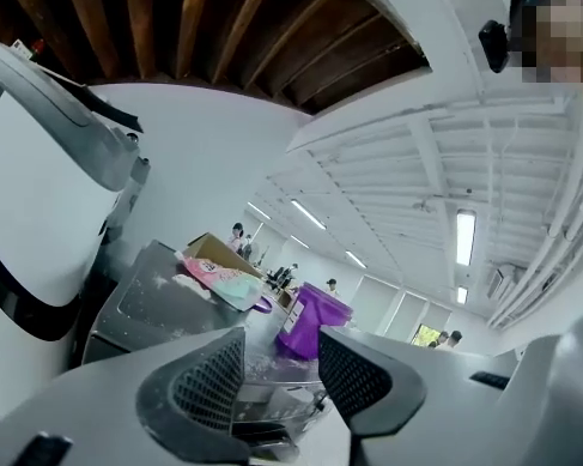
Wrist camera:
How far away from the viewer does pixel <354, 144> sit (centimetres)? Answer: around 194.4 centimetres
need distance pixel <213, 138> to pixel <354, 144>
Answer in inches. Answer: around 60.3 inches
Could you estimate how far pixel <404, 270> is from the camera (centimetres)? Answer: around 422.7 centimetres
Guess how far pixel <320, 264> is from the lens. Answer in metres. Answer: around 5.818 metres
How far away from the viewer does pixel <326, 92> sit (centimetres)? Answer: around 147.6 centimetres
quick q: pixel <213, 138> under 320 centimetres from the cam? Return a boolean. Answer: true
